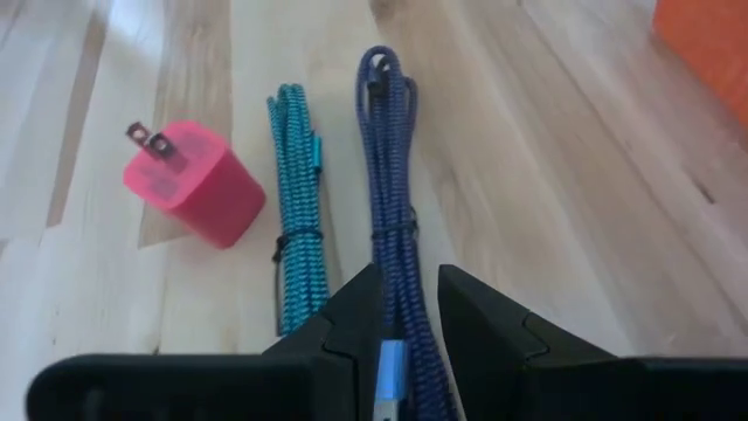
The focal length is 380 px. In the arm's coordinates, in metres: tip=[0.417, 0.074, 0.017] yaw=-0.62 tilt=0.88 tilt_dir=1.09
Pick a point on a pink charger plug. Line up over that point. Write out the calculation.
Pink charger plug: at (194, 185)
Spot straight below the gripper: (416, 299)
Offset right in the picture ≈ -0.073 m
Offset up in the picture ≈ 0.035 m
Picture right, in the arm's axes = (cos(yaw), sin(yaw)) = (cos(-0.62), sin(-0.62)) = (0.814, -0.581)
Picture up, in the arm's axes = (-sin(yaw), cos(yaw)) = (0.581, 0.814)
Move = offset right × picture right + offset up × picture up = -0.073 × (0.814, -0.581) + 0.035 × (0.581, 0.814) = (-0.039, 0.071) m
New position = tip + move = (0.417, 0.074) + (-0.039, 0.071) = (0.378, 0.145) m
Distance to move = √((-0.039)² + 0.071²) = 0.081 m
Lined up to begin with (within 0.02 m)? 0.081 ≥ 0.02, so no
